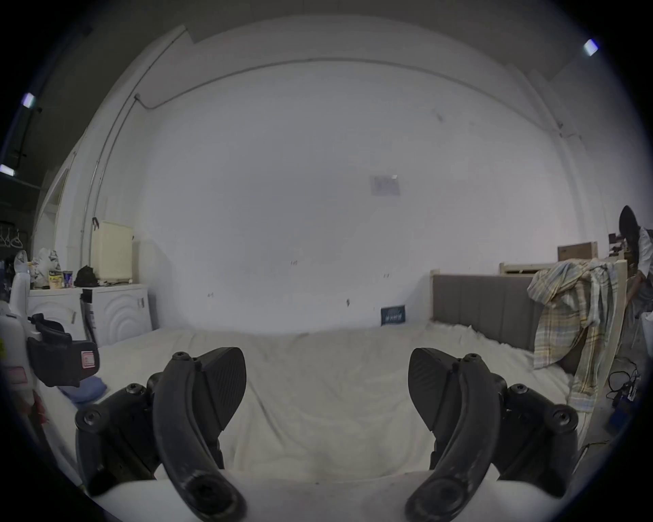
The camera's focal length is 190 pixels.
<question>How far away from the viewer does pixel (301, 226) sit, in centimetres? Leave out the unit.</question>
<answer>127.6</answer>
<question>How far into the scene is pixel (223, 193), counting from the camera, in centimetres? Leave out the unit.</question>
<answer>128.5</answer>
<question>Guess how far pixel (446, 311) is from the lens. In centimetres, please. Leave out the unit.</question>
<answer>97.2</answer>
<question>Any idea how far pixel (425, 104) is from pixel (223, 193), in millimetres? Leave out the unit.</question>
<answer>2068</answer>
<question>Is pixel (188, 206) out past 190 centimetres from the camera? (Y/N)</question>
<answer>N</answer>
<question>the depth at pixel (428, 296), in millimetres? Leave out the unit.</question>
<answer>1249</answer>
